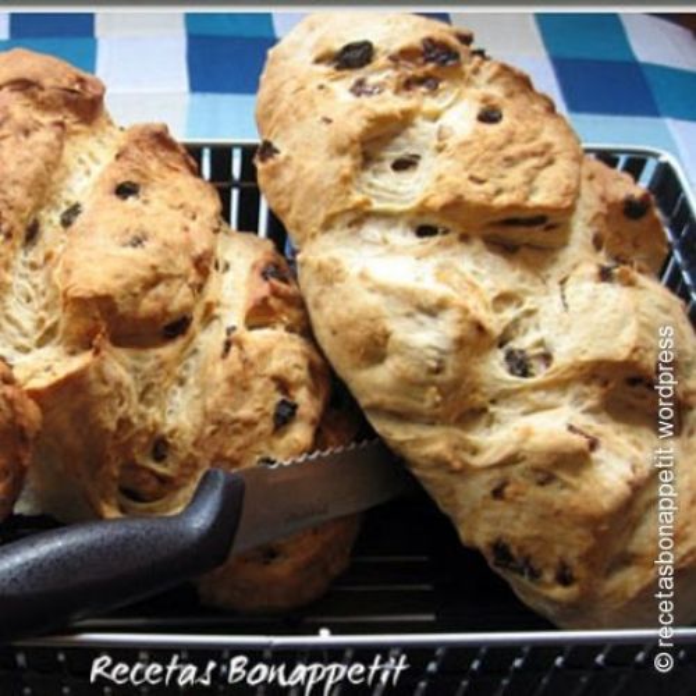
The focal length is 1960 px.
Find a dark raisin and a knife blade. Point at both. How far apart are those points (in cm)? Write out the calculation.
Dark raisin: pixel (525, 222), depth: about 62.4 cm
Knife blade: pixel (316, 490), depth: about 61.3 cm
Gap in the image plane: about 10.8 cm
Depth gap = 62.4 - 61.3 = 1.1 cm
Straight-line distance = sqrt(gap in the image plane^2 + depth gap^2) = sqrt(10.8^2 + 1.1^2) = 10.9 cm
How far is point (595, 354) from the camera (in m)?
0.608
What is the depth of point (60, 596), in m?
0.567
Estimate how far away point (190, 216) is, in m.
0.635
